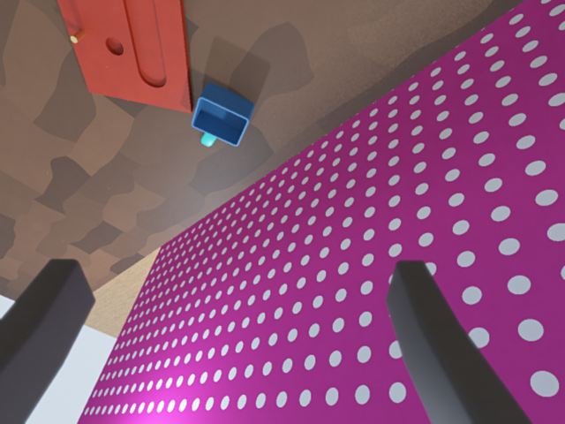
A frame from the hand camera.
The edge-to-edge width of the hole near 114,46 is 2 centimetres.
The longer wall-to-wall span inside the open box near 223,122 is 6 centimetres.
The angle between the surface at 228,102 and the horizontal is 90 deg.
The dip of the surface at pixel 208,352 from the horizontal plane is 90 deg.
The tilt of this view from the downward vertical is 51 deg.
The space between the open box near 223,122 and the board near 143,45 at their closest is 1 centimetre.
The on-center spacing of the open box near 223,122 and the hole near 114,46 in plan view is 15 centimetres.
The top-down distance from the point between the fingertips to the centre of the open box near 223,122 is 23 centimetres.
